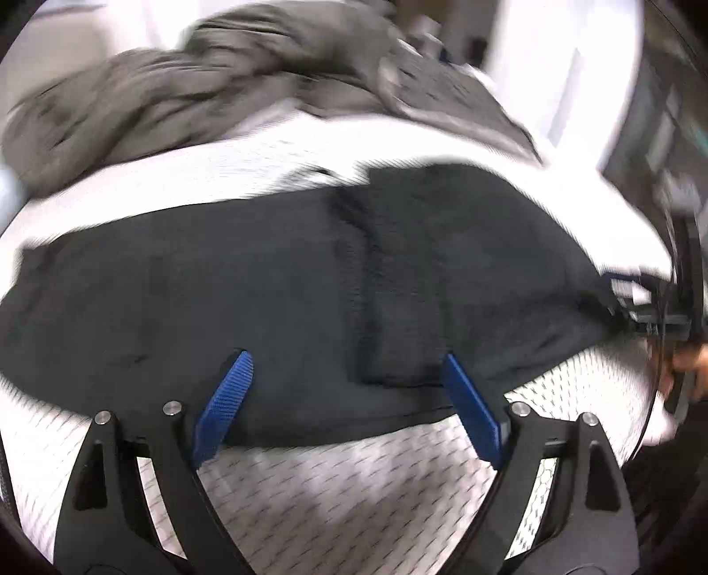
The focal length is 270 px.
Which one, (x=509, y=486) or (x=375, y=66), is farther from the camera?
(x=375, y=66)

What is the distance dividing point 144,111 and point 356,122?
485 mm

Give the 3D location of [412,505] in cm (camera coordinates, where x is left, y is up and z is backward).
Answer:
(-3.5, -12.2, -11.2)

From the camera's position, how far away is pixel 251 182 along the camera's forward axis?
1.101 ft

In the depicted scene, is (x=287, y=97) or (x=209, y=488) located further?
(x=287, y=97)

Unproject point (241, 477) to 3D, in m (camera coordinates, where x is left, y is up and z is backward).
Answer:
(0.057, -0.103, -0.111)

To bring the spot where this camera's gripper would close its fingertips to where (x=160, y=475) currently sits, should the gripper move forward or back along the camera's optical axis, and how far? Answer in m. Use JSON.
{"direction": "back", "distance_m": 0.088}

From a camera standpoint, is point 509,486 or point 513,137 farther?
point 513,137

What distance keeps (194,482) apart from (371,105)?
707 millimetres

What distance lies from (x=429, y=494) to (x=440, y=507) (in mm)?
12

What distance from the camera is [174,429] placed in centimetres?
6.1

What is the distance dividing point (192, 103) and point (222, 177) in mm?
278

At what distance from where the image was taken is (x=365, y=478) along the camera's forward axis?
12.1 cm

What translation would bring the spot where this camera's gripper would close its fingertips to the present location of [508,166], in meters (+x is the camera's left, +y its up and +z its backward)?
(-0.376, 0.312, -0.393)

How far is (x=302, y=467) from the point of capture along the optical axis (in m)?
0.12

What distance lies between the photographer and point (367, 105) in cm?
55.5

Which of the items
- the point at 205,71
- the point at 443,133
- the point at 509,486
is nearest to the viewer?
the point at 509,486

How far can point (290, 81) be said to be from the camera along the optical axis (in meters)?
0.55

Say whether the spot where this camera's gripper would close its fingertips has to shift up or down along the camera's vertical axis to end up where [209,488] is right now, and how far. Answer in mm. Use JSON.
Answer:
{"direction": "down", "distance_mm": 75}

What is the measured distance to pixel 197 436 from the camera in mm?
62

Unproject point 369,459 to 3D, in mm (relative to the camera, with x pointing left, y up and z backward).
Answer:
(-11, -96, -128)

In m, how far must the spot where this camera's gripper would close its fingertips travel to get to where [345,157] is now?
0.37

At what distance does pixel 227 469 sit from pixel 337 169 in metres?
0.38

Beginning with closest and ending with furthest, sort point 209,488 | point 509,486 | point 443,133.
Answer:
point 509,486
point 209,488
point 443,133

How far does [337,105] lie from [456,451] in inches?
26.97

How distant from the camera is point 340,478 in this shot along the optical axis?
4.70 inches

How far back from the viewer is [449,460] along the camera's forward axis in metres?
0.13
